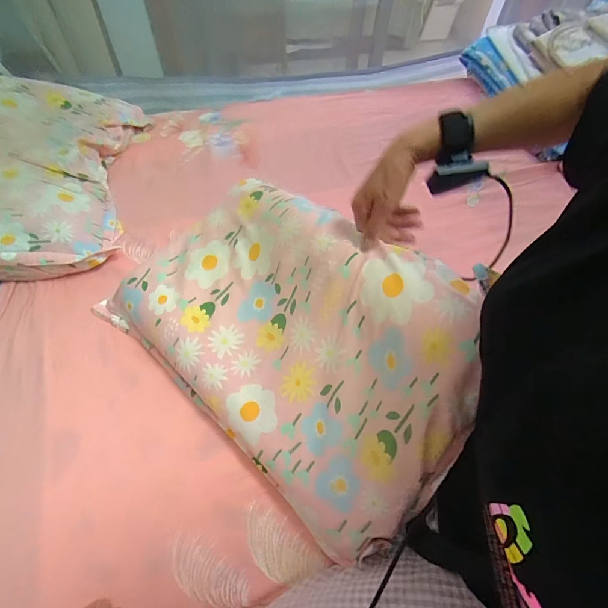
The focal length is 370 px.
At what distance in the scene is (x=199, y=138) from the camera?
40.13 inches

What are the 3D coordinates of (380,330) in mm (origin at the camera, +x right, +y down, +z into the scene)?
(93, 32, 450)

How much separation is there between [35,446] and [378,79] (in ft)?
4.549

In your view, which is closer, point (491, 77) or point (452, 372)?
point (452, 372)

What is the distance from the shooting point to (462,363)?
382 millimetres

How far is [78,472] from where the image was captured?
0.529m

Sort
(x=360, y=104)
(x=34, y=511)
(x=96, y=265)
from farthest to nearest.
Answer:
1. (x=360, y=104)
2. (x=96, y=265)
3. (x=34, y=511)

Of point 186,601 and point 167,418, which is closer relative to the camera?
point 186,601

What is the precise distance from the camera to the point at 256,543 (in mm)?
508

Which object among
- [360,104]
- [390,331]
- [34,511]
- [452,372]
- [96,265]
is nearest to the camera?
[452,372]

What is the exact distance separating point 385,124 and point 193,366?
3.037 ft

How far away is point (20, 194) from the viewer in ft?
2.326

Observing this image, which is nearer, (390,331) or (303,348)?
(390,331)

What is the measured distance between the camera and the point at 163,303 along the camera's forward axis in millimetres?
617

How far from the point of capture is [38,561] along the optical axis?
1.563 feet

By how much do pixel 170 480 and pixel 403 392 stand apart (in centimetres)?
36.5

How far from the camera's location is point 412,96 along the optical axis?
4.092ft

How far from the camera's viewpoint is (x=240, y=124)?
42.69 inches

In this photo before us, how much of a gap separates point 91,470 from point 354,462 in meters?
0.381

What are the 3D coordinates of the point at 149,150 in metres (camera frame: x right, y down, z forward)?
(-0.418, -0.415, 0.995)

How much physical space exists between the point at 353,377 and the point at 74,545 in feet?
1.425

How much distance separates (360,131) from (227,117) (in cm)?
40.3

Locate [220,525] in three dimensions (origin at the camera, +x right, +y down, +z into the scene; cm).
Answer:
(-11.8, 31.2, 51.6)
